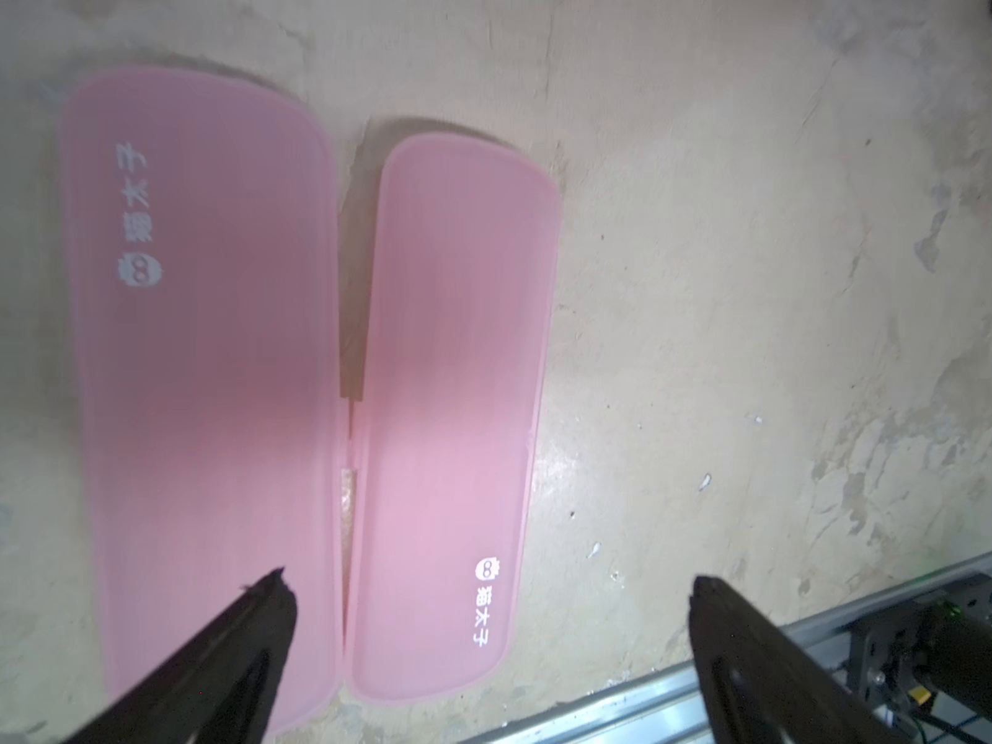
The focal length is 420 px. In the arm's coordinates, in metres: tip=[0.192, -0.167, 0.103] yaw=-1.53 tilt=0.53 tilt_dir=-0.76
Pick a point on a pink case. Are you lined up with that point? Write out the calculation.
Pink case: at (446, 414)
Spot straight below the gripper: (426, 478)
Offset right in the image ~ 0.009 m
Offset up in the image ~ 0.023 m
Image right, in the arm's axes = (cos(yaw), sin(yaw)) = (cos(-1.53), sin(-1.53)) = (0.041, -0.999)
Image up, in the arm's axes = (-sin(yaw), cos(yaw)) = (0.999, 0.041)
Move = offset right * image right + offset up * image up = 0.009 * (0.041, -0.999) + 0.023 * (0.999, 0.041) = (0.023, -0.008) m
Goal = tip + move = (0.192, -0.167) + (0.023, -0.008) = (0.215, -0.175) m
Distance to move = sqrt(0.023**2 + (-0.008)**2) = 0.024 m
Lined up (within 0.02 m)? 0.024 >= 0.02, so no
